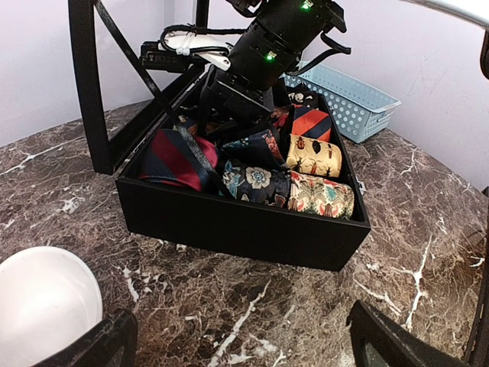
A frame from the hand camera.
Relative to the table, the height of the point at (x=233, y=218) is 5.6 centimetres.
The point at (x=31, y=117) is 2.6 centimetres above the table.
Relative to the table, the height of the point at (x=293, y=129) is 6.1 centimetres.
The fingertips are 13.1 centimetres off the table.
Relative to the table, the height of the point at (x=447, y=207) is 0.0 centimetres.
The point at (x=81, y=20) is 21.7 centimetres above the table.
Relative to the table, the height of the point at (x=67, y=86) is 6.5 centimetres.
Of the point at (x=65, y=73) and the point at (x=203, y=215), the point at (x=65, y=73) is higher.
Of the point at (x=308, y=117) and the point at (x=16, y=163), the point at (x=308, y=117) is higher.
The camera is 23.0 centimetres above the table.
